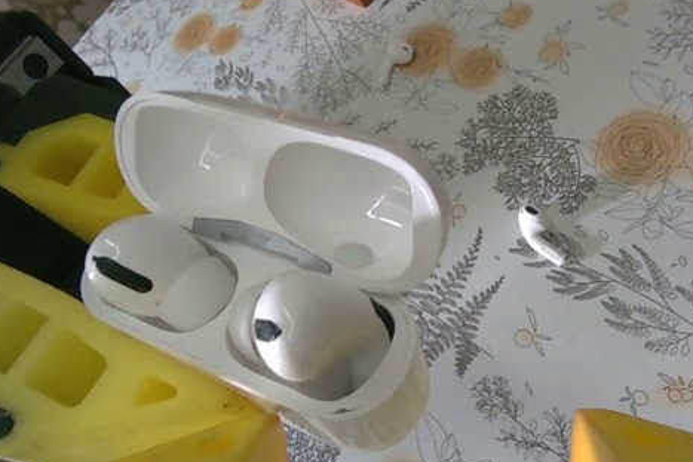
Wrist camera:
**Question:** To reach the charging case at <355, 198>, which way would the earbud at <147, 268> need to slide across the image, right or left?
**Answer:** right

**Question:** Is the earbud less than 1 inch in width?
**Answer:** yep

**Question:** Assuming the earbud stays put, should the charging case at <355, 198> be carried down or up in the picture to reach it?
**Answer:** down

